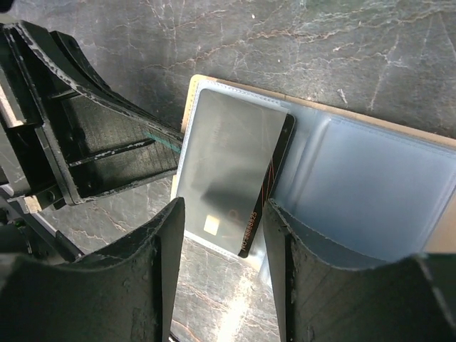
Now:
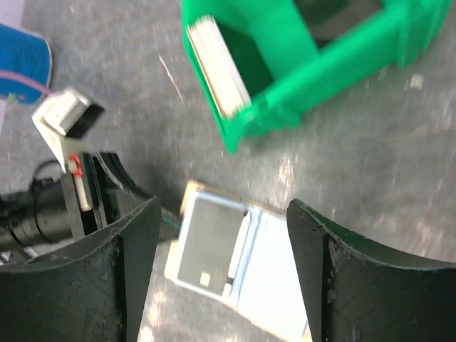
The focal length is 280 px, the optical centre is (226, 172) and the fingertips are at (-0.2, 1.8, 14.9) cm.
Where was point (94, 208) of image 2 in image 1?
[33, 125]
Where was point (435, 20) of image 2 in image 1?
out of view
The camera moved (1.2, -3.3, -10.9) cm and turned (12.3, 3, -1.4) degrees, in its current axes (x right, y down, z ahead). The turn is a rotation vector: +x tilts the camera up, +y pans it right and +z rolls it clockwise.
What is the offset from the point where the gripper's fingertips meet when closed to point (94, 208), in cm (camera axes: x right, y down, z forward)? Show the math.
In image 1: (33, 125)
Lens distortion: small
With the camera's turn undone = (33, 125) rotated by (-12.3, -3, 1.4) degrees = (14, 180)
Disparity in x = 14 − 94 = -80 px
Pixels from centre = 14 − 226 = -212 px
Depth = (focal length × move right − pixels from centre × move ahead) / disparity = (280 × 1.2 − (-212) × (-10.9)) / (-80) = (336 − 2310.8) / (-80) = -1974.8 / (-80) = 24.7 cm
Right of the camera = (x − centre x) × depth / focal length = (94 − 226) × 24.7 / 280 = -11.6 cm
Down from the camera = (y − centre y) × depth / focal length = (208 − 172) × 24.7 / 280 = 3.2 cm
From the fingertips = (right, down, depth) − fingertips = (-11.6, 3.2, 24.7) − (-0.2, 1.8, 14.9) = (-11.4, 1.4, 9.8) cm
Would the fingertips close on that exact spot? no
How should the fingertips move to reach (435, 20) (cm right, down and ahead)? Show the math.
In image 1: out of view, so can't triangulate
Depth ≈ 14.8 cm
Right of the camera ≈ 11.2 cm
Down from the camera ≈ -8.1 cm
From the fingertips = (right, down, depth) − fingertips = (11.2, -8.1, 14.8) − (-0.2, 1.8, 14.9) = (11.4, -9.9, -0.1) cm
Would the fingertips close on that exact spot? no
